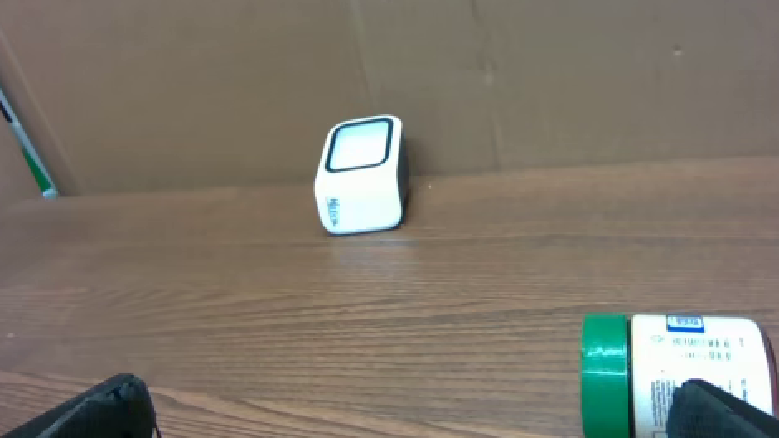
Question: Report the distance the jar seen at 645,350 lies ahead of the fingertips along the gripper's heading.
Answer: 135 millimetres

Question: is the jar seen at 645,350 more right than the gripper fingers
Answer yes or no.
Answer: Yes

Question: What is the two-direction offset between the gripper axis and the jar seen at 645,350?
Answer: 110 millimetres to the right, 99 millimetres down

